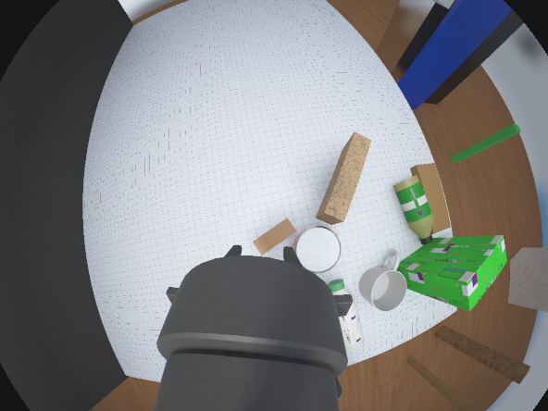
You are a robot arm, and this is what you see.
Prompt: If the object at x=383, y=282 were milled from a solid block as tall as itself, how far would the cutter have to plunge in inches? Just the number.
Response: 2.5

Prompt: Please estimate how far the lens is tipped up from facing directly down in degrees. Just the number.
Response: 10

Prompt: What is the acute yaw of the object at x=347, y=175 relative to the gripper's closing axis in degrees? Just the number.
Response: 67

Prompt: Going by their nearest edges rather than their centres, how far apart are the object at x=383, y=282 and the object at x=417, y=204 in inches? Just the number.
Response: 2.5

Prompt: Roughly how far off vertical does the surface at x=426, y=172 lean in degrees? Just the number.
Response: 90

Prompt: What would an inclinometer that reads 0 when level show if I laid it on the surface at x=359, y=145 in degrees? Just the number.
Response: 0

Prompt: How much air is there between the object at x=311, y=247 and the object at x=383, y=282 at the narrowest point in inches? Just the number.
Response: 2.7

